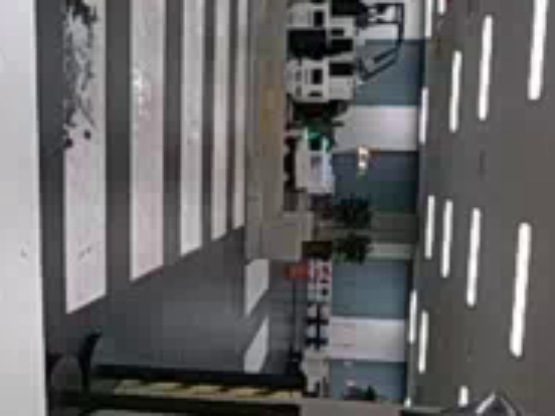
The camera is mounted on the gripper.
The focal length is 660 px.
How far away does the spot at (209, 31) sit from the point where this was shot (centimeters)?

About 469.1 centimeters

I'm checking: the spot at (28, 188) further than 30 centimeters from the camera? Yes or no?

Yes

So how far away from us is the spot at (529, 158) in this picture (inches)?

About 251.5 inches

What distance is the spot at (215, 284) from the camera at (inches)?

About 205.7 inches

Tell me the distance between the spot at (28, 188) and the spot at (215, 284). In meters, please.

About 4.707 meters

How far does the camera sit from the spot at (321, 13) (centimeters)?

About 903.8 centimeters

